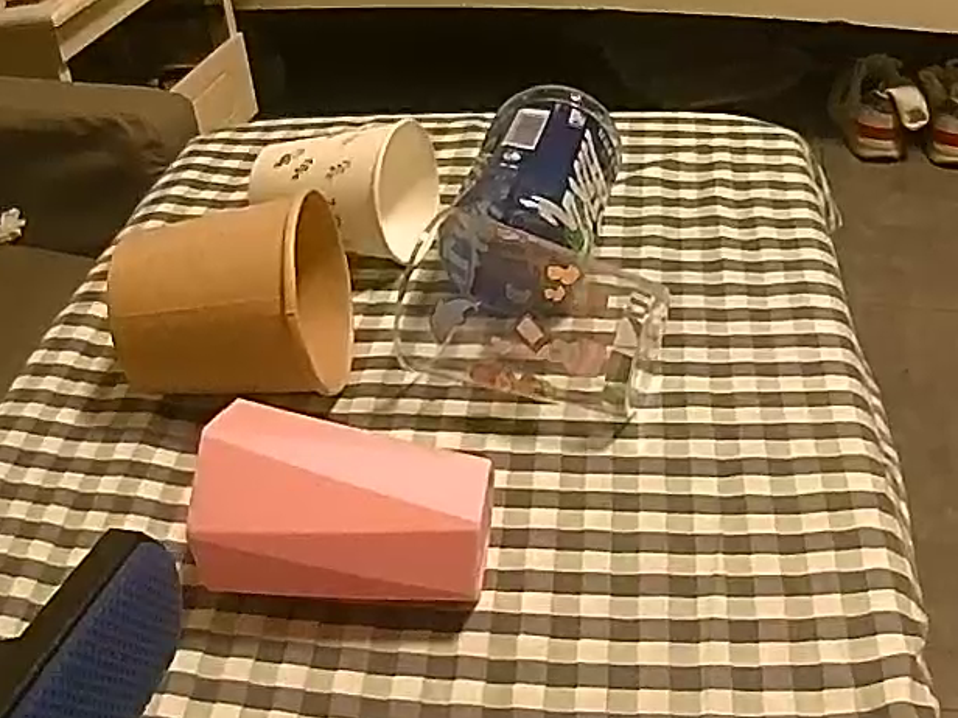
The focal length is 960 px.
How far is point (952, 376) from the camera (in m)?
1.118
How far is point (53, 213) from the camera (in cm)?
86.3
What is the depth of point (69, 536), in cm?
33.5
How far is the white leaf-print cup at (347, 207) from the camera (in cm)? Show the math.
True span ≈ 6.3 cm
Opposite edges: (333, 134), (357, 259)
Apparent span = √((357 - 333)² + (259 - 134)²) = 127 px
Depth = focal length × true span / apparent span = 960 × 6.3 / 127 = 47.6 cm
